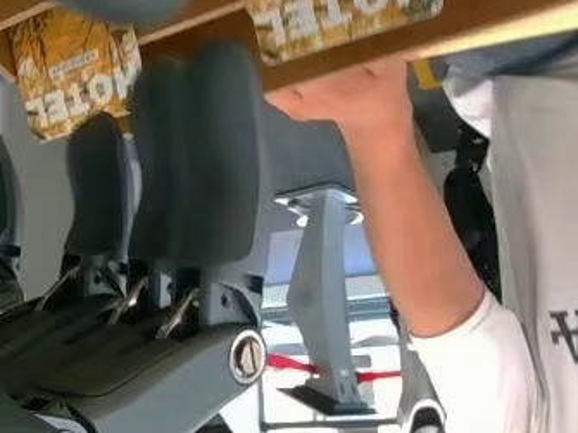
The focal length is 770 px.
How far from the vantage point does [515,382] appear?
658 millimetres

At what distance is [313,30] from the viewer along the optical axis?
22.6cm

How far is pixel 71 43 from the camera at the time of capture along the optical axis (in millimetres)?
268

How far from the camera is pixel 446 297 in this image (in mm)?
624

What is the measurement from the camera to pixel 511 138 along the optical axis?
28.17 inches

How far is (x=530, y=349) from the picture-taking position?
678 millimetres
